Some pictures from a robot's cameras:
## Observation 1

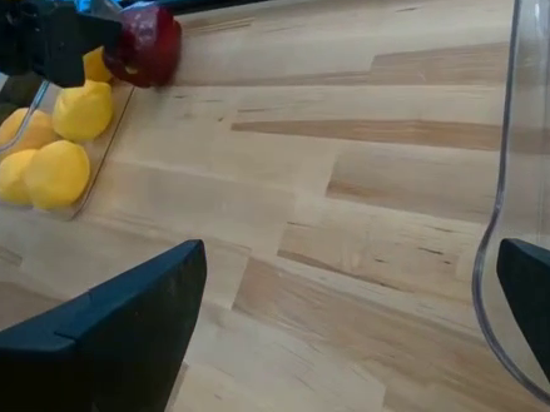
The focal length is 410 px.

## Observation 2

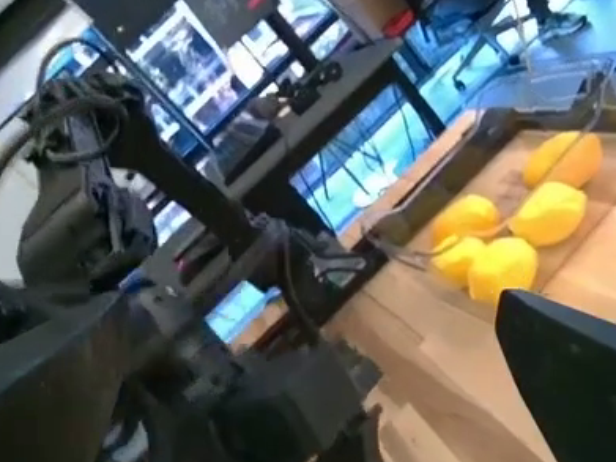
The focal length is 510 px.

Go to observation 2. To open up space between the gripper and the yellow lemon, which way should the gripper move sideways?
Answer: left
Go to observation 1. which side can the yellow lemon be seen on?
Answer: left
